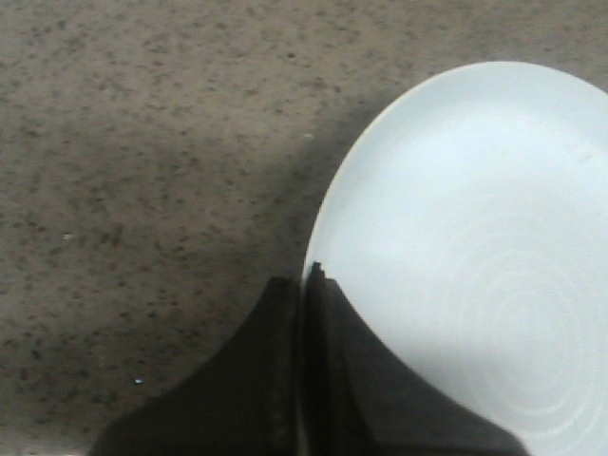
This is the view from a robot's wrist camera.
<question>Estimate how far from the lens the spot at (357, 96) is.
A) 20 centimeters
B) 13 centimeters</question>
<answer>A</answer>
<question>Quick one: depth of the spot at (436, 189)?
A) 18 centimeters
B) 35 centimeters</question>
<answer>A</answer>
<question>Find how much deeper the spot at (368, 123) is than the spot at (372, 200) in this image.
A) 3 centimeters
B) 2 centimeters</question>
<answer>A</answer>
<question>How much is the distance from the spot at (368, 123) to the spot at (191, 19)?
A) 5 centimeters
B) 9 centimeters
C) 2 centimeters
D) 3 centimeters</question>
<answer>B</answer>
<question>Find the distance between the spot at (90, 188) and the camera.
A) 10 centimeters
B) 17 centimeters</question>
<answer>B</answer>
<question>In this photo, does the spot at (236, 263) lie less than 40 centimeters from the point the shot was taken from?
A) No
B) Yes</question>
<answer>B</answer>
